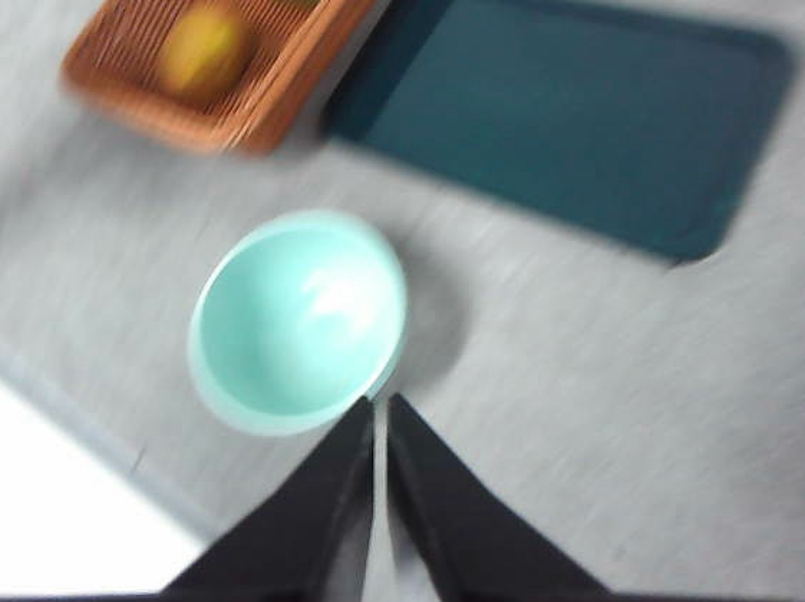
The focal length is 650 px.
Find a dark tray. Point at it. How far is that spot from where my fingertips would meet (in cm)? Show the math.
Where the fingertips would meet: at (382, 416), depth ≈ 12.3 cm
Dark tray: at (567, 108), depth ≈ 40.4 cm
Forward = object depth − fingertip depth = 40.4 − 12.3 = 28.1 cm
Right of the fingertips ≈ 11.7 cm
Down from the fingertips ≈ -12.5 cm
Distance = √(forward² + right² + down²) = √(28.1² + 11.7² + (-12.5)²) = 32.9 cm
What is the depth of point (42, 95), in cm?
56.8
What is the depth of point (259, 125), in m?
0.41
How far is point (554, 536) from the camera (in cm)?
31.4
